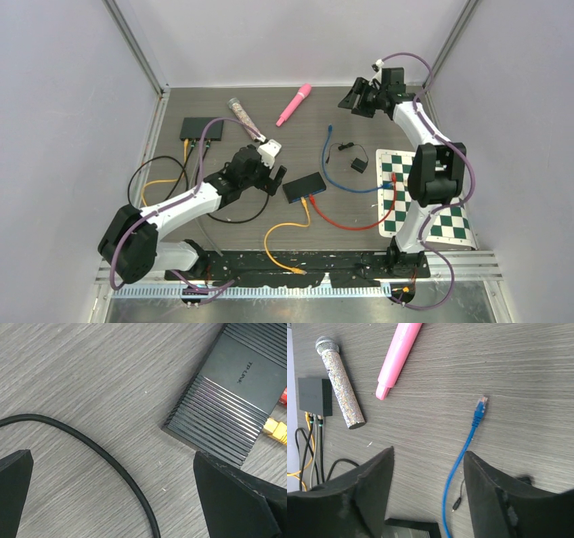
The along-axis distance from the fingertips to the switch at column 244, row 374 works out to 87 millimetres.
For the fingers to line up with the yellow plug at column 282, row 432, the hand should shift 136 millimetres to the right.
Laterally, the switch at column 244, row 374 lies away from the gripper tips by 103 millimetres to the right.
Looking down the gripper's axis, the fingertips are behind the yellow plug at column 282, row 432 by 55 millimetres.
